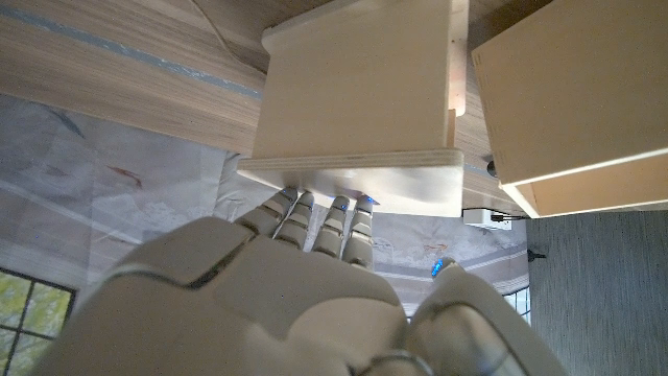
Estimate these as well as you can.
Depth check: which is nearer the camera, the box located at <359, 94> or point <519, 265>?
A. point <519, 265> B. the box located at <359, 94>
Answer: B.
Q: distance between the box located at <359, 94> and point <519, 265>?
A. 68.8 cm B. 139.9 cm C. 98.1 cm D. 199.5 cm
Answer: C.
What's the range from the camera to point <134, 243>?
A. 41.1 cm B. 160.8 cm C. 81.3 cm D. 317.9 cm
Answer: A.
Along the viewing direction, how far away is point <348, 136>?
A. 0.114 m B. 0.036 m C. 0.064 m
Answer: A.
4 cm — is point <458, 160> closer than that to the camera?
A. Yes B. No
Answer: B.
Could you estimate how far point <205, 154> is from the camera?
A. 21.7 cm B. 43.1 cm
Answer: B.
